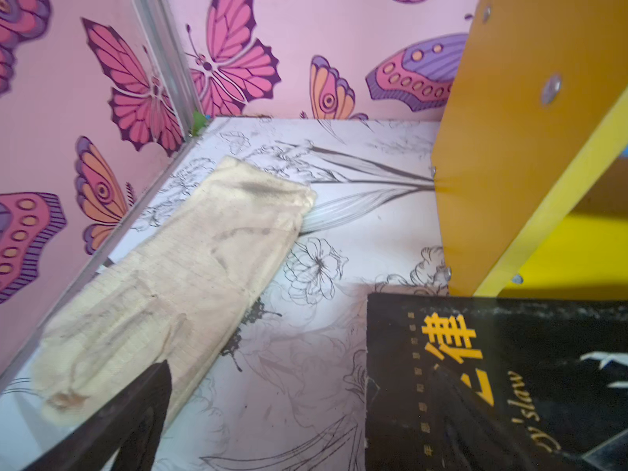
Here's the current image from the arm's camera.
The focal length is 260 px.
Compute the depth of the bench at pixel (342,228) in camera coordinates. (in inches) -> 10.3 in.
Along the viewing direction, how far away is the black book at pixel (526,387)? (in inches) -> 5.3 in.
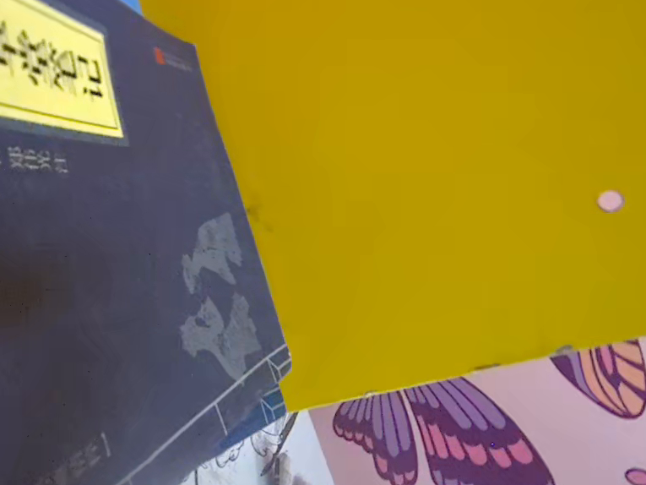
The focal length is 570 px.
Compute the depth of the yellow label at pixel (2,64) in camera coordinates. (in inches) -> 4.5 in.
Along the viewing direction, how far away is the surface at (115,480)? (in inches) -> 4.7 in.
